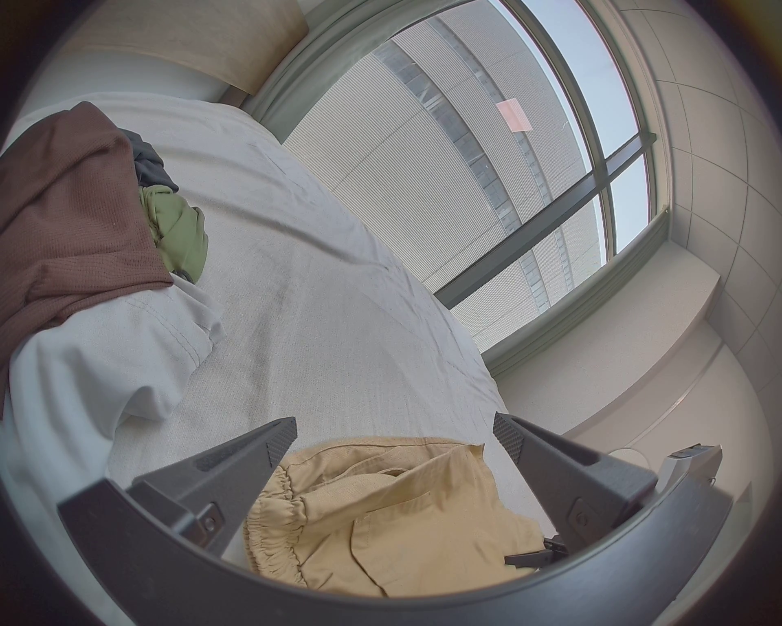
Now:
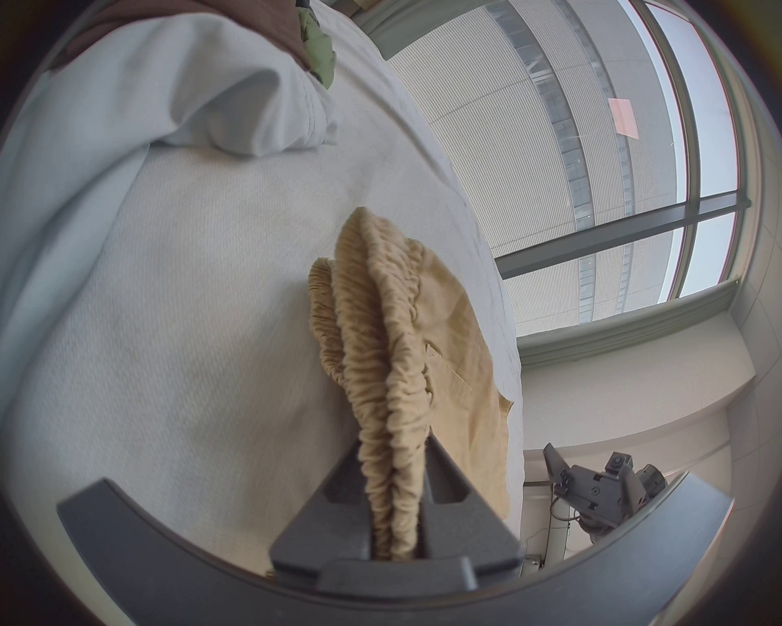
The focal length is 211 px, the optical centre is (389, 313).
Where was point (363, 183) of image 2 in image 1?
[263, 352]
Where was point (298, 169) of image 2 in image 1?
[203, 388]
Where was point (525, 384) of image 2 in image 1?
[504, 392]
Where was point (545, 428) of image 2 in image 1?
[542, 421]
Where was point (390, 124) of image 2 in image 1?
[284, 241]
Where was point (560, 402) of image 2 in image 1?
[547, 392]
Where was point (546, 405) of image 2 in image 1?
[535, 401]
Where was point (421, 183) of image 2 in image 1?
[328, 290]
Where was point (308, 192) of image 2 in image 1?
[218, 408]
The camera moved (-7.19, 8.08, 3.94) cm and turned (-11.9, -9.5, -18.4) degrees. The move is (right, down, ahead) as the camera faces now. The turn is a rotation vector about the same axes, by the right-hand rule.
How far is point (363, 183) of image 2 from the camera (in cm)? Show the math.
In image 1: (263, 352)
Lens distortion: too large to triangulate
Depth by eye ~ 17.6 cm
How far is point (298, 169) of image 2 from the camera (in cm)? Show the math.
In image 1: (203, 388)
Lens distortion: too large to triangulate
Depth by eye ~ 11.7 cm
